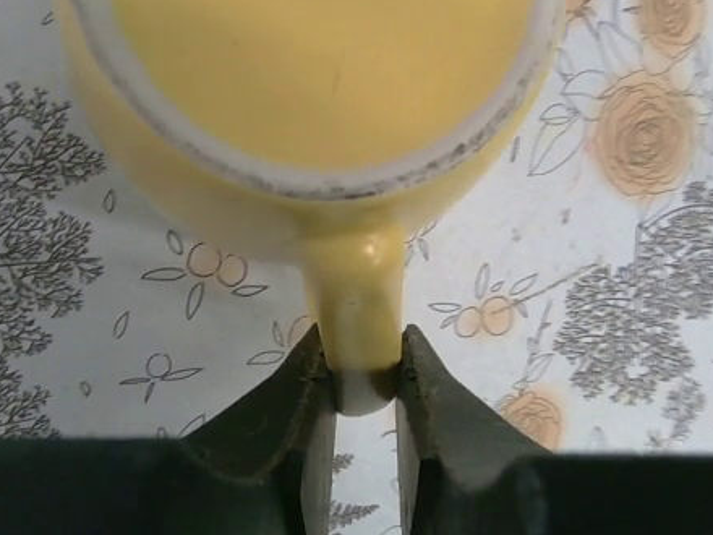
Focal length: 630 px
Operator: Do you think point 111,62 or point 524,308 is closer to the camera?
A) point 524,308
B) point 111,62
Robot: B
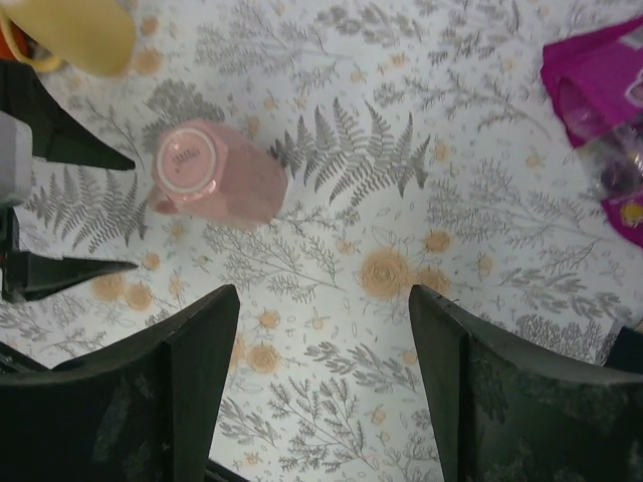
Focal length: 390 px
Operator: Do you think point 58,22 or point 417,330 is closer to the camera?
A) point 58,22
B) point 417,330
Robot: B
